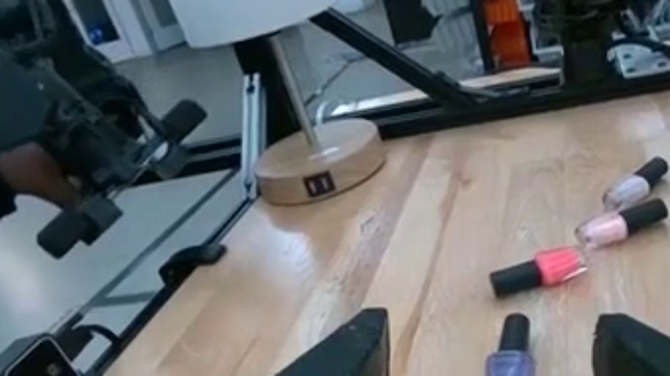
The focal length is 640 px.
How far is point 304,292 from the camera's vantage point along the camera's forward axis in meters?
0.488

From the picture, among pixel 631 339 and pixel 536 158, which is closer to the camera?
pixel 631 339

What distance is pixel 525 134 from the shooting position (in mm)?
636

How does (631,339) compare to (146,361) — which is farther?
(146,361)

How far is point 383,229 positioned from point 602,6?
32.7cm

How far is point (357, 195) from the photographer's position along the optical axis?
62.5 centimetres

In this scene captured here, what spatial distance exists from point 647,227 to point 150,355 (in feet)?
1.193

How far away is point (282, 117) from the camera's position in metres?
0.755

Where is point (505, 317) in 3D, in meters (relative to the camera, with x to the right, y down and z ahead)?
(0.105, 0.079, 0.376)

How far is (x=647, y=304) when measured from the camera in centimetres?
34.3

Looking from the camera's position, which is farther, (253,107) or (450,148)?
(253,107)

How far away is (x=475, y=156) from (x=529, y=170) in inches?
2.99

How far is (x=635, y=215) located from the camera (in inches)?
16.04

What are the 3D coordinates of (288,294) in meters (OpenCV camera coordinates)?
(-0.034, 0.082, 0.493)

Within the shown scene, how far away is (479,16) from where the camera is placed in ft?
8.708

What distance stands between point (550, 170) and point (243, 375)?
1.017 feet

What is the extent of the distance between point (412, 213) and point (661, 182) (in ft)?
0.671

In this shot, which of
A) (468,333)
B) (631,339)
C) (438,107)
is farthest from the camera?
(438,107)

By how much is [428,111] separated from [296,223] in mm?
219

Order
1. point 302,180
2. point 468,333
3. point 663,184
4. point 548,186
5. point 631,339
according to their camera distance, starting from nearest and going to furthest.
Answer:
point 631,339
point 468,333
point 663,184
point 548,186
point 302,180

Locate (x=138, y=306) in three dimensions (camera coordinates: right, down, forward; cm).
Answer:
(-16.1, 9.9, 55.3)

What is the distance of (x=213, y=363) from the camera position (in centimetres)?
43.8

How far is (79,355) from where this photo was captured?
0.472 metres
